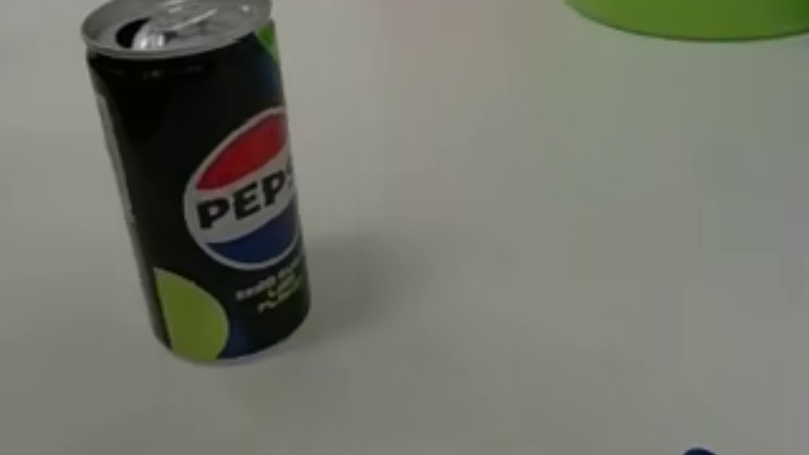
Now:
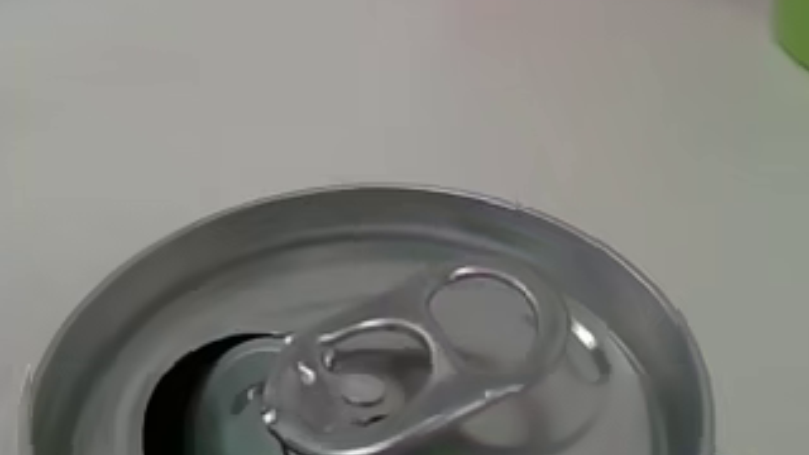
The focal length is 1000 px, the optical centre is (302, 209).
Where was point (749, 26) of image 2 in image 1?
out of view
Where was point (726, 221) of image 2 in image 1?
[480, 83]
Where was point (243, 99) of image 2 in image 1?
hidden
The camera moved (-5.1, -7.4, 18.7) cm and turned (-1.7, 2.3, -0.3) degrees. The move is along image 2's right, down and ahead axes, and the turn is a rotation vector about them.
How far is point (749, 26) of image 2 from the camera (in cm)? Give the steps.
In image 1: out of view, so can't triangulate
Estimated depth ≈ 36.6 cm
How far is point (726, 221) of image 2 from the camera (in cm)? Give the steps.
In image 1: (480, 83)
Lens distortion: small
With the camera's turn undone = (480, 83) rotated by (1.7, -2.3, 0.3) degrees = (440, 54)
Disparity in x = 440 - 726 = -286 px
Pixels from centre = 440 - 302 = 138 px
Depth = (focal length × move right - pixels from centre × move ahead) / disparity = (1000 × (-5.1) - 138 × 18.7) / (-286) = (-5100 - 2580.6) / (-286) = -7680.6 / (-286) = 26.9 cm
